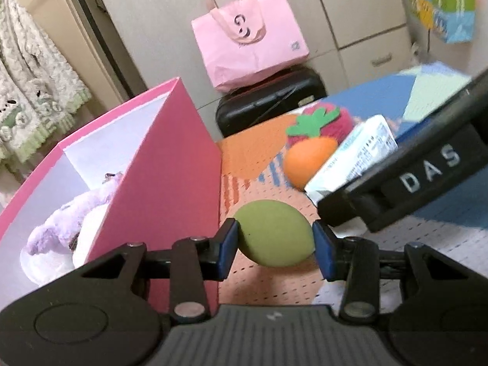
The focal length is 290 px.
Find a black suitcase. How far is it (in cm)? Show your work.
Location: (296, 87)
Endpoints: (216, 120), (320, 77)
Apparent size = √((320 - 216)² + (120 - 77)²) = 113 px
True size ≈ 34.5 cm
Distance from the camera = focal length × true size / apparent size = 290 × 34.5 / 113 = 88.5 cm
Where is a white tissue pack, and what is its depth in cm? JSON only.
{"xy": [369, 143], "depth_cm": 18.7}
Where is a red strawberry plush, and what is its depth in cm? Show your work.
Location: (322, 118)
Endpoints: (295, 124), (353, 122)
Apparent size = √((353 - 295)² + (124 - 122)²) = 58 px
True size ≈ 5.6 cm
Distance from the camera = focal length × true size / apparent size = 290 × 5.6 / 58 = 28.0 cm
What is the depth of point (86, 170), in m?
0.339
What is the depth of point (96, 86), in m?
1.016
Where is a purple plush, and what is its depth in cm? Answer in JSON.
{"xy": [52, 236], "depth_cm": 17.6}
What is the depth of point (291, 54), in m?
0.845
